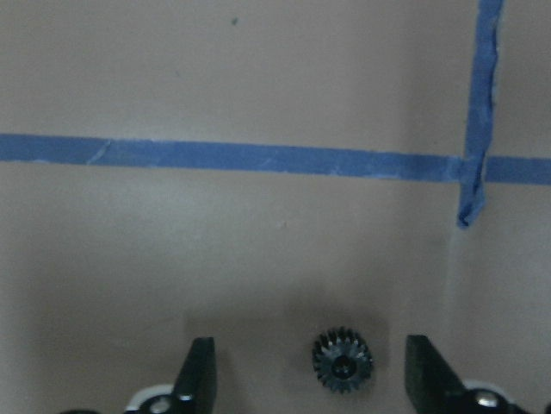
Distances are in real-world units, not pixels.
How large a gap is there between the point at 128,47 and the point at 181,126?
34 mm

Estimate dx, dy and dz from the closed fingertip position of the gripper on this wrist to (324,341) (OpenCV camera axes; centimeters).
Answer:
(0.5, -0.7, -0.7)

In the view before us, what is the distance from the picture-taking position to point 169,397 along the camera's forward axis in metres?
0.109

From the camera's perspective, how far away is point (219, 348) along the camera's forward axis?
156 millimetres

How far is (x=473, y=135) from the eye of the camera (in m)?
0.149

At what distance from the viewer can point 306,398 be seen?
15.8cm

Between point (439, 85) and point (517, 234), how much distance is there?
0.210 ft

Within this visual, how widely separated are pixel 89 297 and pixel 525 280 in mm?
169

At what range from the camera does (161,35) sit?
14.4 cm

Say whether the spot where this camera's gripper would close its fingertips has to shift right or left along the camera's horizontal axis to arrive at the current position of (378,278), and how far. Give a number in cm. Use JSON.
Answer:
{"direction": "right", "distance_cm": 2.6}

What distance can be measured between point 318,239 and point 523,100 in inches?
3.61

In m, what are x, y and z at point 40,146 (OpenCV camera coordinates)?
(-0.088, -0.023, 0.148)

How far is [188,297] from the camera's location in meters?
0.154

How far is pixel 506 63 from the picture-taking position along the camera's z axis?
0.146 m

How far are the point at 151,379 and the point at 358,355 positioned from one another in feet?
0.266

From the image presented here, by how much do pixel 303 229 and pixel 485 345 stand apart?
8.6 centimetres

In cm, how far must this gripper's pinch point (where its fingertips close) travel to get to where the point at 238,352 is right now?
2.8

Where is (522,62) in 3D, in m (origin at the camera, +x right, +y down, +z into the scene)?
(0.090, -0.054, 0.146)

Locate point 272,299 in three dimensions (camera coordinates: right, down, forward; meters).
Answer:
(-0.002, 0.035, 0.154)

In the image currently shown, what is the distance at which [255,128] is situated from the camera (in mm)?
148

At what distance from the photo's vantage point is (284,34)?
5.70 inches
